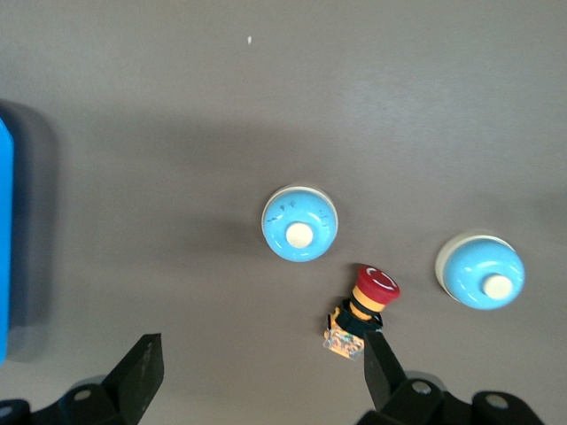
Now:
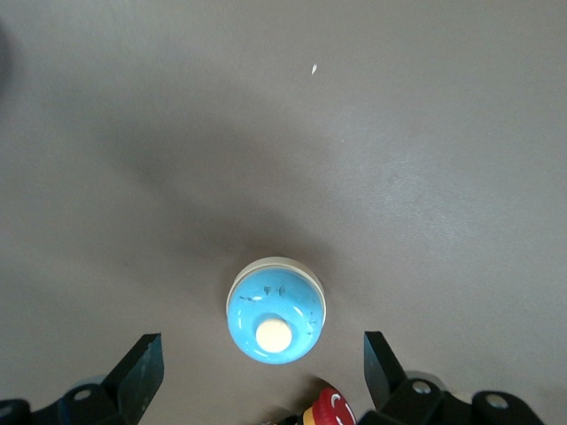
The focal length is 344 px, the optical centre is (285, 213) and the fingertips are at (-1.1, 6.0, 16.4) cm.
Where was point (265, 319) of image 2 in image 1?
[289, 227]
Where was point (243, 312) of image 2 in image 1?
[273, 229]
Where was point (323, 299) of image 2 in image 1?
[328, 199]
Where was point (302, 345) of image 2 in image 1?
[325, 236]
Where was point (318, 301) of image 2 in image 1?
[323, 201]
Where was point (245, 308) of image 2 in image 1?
[274, 226]
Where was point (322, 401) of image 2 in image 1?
[360, 274]
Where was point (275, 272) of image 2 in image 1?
[286, 194]
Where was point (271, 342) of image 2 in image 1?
[300, 240]
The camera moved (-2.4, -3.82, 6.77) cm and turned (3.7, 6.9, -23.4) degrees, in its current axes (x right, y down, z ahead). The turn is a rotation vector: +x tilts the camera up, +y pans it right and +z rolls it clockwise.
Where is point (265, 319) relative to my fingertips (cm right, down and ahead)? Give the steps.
In image 1: (289, 227)
Lens distortion: small
Without the rotation = (289, 227) rotated by (-3.7, -6.9, 23.4) degrees = (238, 241)
Parallax in y = 241 - 319 = -78 px
Pixels from centre = 241 - 213 = 28 px
Depth = (focal length * move down - pixels from centre * move ahead) / parallax = (344 * (-3.82) - 28 * 6.77) / (-78) = (-1314.08 - 189.56) / (-78) = -1503.64 / (-78) = 19.3 cm
Right of the camera = (x - centre x) * depth / focal length = (265 - 285) * 19.3 / 344 = -1.1 cm
Down from the camera = (y - centre y) * depth / focal length = (319 - 213) * 19.3 / 344 = 5.9 cm
Offset = (right, down, depth) - fingertips = (-1.1, 5.9, 19.3) - (-1.1, 6.0, 16.4) = (0.0, -0.1, 2.9) cm
If I closed now, would that point be between the fingertips? no
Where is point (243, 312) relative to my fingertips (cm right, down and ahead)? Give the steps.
In image 1: (273, 229)
Lens distortion: small
Without the rotation = (273, 229) rotated by (-3.7, -6.9, 23.4) degrees = (222, 236)
Parallax in y = 236 - 312 = -76 px
Pixels from centre = 236 - 213 = 23 px
Depth = (focal length * move down - pixels from centre * move ahead) / parallax = (344 * (-3.82) - 23 * 6.77) / (-76) = (-1314.08 - 155.71) / (-76) = -1469.79 / (-76) = 19.3 cm
Right of the camera = (x - centre x) * depth / focal length = (243 - 285) * 19.3 / 344 = -2.4 cm
Down from the camera = (y - centre y) * depth / focal length = (312 - 213) * 19.3 / 344 = 5.6 cm
Offset = (right, down, depth) - fingertips = (-2.4, 5.6, 19.3) - (-1.1, 6.0, 16.4) = (-1.3, -0.4, 2.9) cm
If I closed now, would that point be between the fingertips? no
